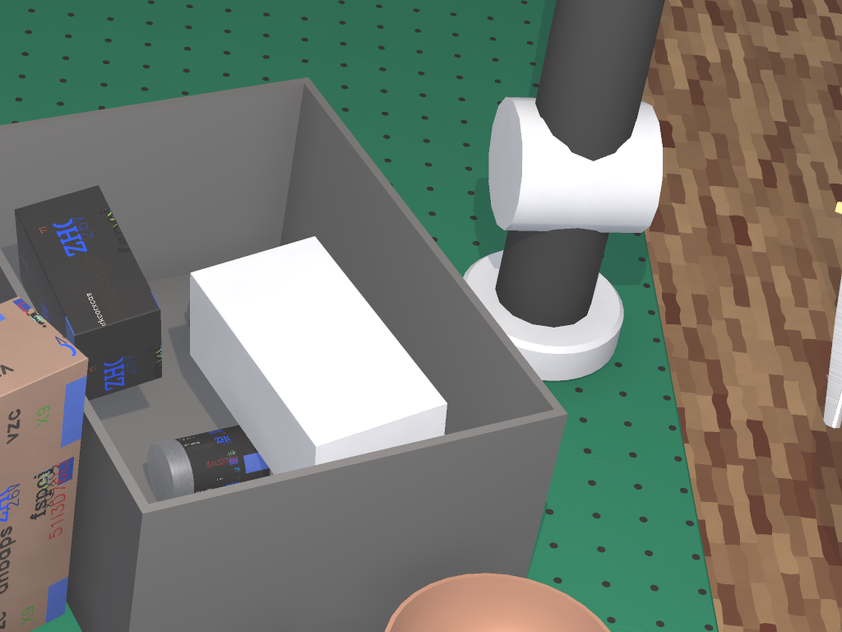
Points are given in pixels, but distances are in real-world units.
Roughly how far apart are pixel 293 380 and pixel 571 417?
29.6 centimetres

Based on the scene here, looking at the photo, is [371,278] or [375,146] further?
[375,146]

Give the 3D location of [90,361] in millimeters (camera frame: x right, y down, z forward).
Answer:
(-226, 31, 1714)

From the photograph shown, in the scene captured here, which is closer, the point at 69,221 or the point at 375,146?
the point at 69,221

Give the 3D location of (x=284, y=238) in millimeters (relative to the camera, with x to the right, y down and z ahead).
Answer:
(-107, -61, 1975)

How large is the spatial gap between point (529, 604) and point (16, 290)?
1.310ft

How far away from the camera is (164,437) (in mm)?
1809

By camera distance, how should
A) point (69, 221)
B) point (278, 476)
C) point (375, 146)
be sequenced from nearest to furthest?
point (278, 476)
point (69, 221)
point (375, 146)

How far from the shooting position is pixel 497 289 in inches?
76.53

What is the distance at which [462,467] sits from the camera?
1.62 meters

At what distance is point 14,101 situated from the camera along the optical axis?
2.11m

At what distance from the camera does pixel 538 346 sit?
1.91m

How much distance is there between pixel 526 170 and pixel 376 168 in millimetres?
109

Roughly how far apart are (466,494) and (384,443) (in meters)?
0.07

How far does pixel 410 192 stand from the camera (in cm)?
209.3

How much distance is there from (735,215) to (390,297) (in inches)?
69.58

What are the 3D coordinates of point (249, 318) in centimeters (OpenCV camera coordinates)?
(-11.8, 0.2, 172.9)

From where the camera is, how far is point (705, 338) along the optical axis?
3296 millimetres

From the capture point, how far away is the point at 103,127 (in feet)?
5.99

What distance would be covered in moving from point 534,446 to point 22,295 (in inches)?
13.79

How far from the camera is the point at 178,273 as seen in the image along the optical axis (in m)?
1.95

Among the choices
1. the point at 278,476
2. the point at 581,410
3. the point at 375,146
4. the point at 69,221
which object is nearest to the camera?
the point at 278,476

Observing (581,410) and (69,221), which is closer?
(69,221)
